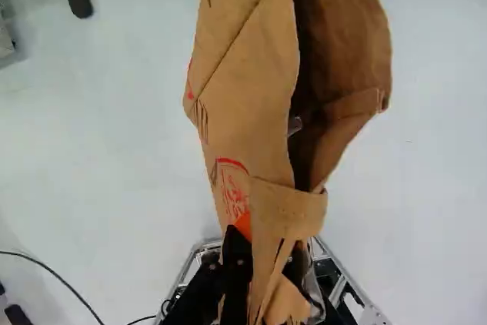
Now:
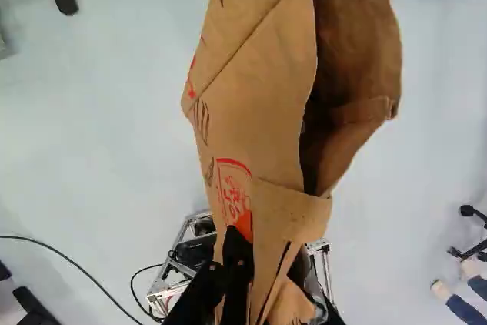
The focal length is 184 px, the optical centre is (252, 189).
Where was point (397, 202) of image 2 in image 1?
[451, 242]
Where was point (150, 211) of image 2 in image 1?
[154, 235]
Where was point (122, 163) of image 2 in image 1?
[128, 181]
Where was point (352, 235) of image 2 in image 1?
[393, 279]
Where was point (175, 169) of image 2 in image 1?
[186, 190]
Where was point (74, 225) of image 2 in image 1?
[72, 245]
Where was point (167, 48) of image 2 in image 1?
[185, 55]
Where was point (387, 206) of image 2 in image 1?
[438, 246]
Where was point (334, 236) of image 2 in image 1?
[370, 279]
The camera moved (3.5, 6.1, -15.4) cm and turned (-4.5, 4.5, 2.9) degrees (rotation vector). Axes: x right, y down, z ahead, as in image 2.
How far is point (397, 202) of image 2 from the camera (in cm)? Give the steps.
Same point in image 1: (451, 242)
Lens distortion: too large to triangulate
Estimated depth ~ 116.9 cm
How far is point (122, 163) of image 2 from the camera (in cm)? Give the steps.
Same point in image 1: (128, 181)
Lens distortion: small
With the camera's turn undone = (128, 181) rotated by (4.5, -4.5, -2.9) degrees = (104, 173)
Shift in x = 104 - 122 = -18 px
Pixels from centre = 104 - 252 = -148 px
Depth = (focal length * move right - pixels from centre * move ahead) / shift = (184 * 3.5 - (-148) * (-15.4)) / (-18) = (644 - 2279.2) / (-18) = -1635.2 / (-18) = 90.8 cm
